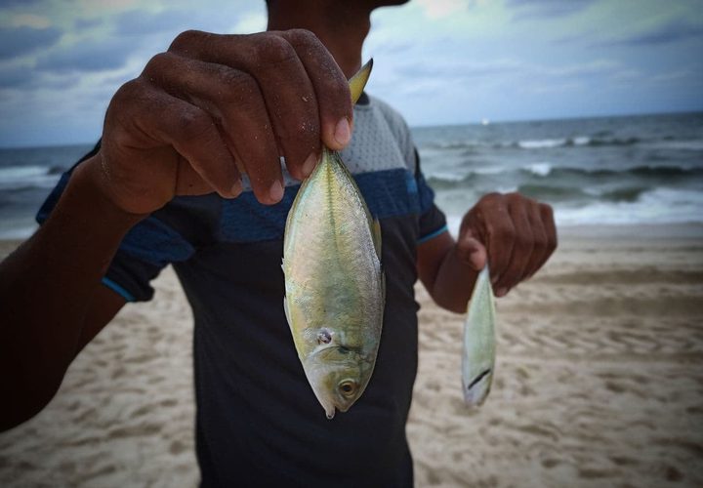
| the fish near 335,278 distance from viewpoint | 23.5 cm |
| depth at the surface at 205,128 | 21.9 cm |
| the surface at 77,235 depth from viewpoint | 27.0 cm |
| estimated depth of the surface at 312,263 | 23.5 cm |
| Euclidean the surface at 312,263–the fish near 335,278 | 1.2 cm |
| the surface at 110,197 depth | 25.9 cm |
